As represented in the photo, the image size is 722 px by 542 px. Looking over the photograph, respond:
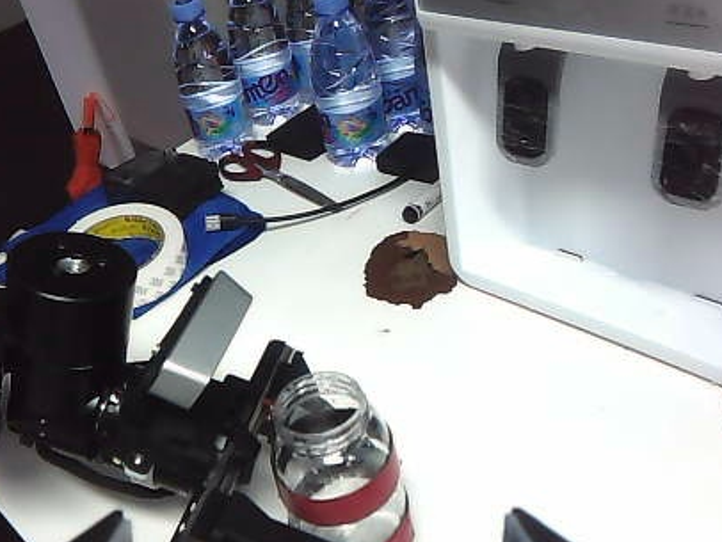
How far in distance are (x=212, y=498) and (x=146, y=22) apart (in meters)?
1.664

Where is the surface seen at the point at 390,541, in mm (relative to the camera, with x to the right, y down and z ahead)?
(15, 142, 419)

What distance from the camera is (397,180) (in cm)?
76.6

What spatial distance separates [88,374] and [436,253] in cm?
34.6

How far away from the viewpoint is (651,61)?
1.375 feet

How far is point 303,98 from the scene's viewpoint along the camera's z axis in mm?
910

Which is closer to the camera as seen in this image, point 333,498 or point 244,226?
point 333,498

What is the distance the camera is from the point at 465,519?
1.556 ft

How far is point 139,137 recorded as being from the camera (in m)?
2.156

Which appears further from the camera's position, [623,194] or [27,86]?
[27,86]

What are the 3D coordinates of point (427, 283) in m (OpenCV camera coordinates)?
(0.053, 0.010, 0.646)

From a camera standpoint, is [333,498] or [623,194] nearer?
[333,498]

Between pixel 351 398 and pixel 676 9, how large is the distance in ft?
0.785

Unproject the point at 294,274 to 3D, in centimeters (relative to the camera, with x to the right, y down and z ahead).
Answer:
(-5.6, 0.3, 68.3)

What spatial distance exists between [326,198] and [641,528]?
42.1cm

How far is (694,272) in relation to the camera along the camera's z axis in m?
0.546

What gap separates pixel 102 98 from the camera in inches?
84.28

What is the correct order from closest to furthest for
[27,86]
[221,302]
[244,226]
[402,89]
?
[221,302] < [244,226] < [402,89] < [27,86]

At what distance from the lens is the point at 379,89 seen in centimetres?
80.4

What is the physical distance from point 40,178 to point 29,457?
2083mm

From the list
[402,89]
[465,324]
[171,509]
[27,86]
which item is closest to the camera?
[171,509]

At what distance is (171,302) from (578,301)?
32.8cm

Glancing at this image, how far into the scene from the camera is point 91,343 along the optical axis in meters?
0.393
